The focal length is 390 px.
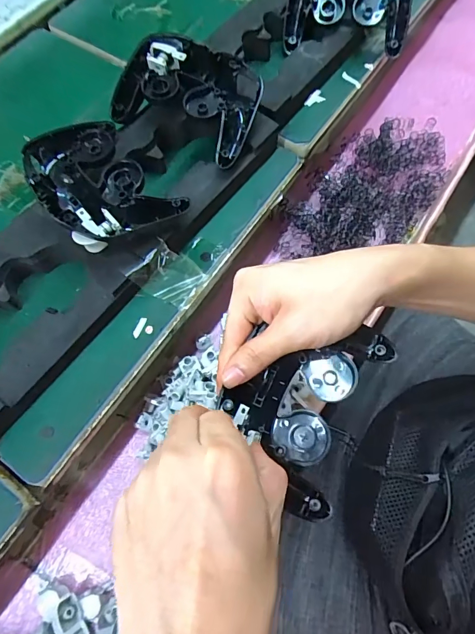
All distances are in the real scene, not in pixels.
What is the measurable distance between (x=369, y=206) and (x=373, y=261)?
0.883ft

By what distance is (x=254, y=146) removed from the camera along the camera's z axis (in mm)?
389

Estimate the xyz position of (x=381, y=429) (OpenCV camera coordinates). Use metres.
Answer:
(0.170, 0.133, 0.464)

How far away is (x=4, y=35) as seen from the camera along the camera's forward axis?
19.56 inches

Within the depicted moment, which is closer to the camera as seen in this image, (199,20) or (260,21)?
(260,21)

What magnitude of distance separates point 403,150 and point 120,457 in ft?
1.69

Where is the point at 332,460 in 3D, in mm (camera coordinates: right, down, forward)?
(109, 165, 450)

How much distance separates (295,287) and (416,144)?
40.7 cm

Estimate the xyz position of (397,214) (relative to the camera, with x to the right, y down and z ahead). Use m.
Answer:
(0.200, -0.128, 0.489)

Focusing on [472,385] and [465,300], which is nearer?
[465,300]

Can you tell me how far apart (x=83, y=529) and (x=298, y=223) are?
0.41 metres

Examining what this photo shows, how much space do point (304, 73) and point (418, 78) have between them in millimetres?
283

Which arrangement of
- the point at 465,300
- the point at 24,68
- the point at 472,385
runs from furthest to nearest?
the point at 24,68, the point at 472,385, the point at 465,300

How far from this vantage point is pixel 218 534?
170 mm

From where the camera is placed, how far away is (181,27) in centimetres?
52.4

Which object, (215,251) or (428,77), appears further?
(428,77)

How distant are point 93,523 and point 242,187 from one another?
360 mm

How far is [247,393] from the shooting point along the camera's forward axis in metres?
0.30

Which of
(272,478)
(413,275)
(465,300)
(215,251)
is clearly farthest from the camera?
(215,251)

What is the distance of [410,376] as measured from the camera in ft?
1.60

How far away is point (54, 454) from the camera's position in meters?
0.31

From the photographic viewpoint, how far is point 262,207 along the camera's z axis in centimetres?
40.1

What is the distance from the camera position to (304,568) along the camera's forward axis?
0.40 metres
